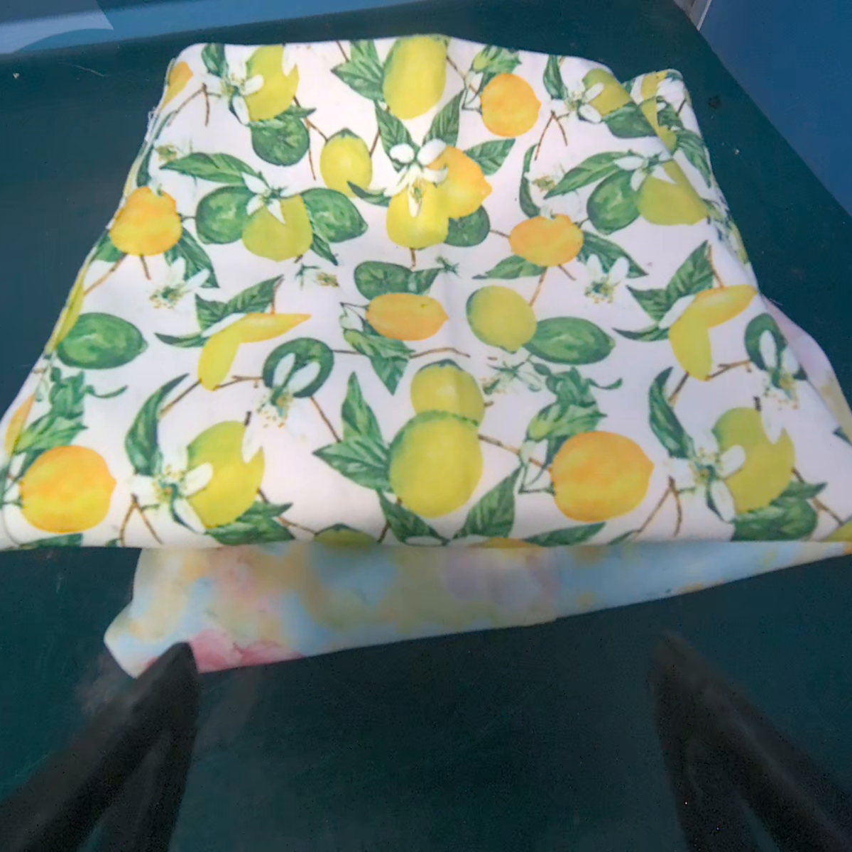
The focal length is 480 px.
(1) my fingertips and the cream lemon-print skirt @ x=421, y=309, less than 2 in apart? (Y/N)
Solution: N
